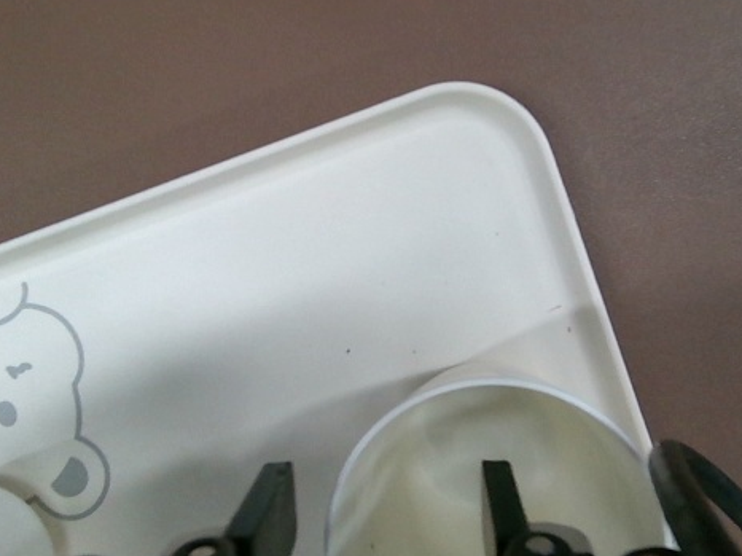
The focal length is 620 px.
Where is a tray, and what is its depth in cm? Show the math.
Location: (222, 322)
Opposite edges: (28, 496), (595, 287)
Size in the image = sqrt((595 - 28)**2 + (496 - 287)**2) = 604 px
Physical size ~ 22.3 cm
Distance = focal length * physical size / size in the image = 620 * 22.3 / 604 = 22.9 cm
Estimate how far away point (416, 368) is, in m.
0.220
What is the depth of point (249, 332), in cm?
22.3
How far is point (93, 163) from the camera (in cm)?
23.0
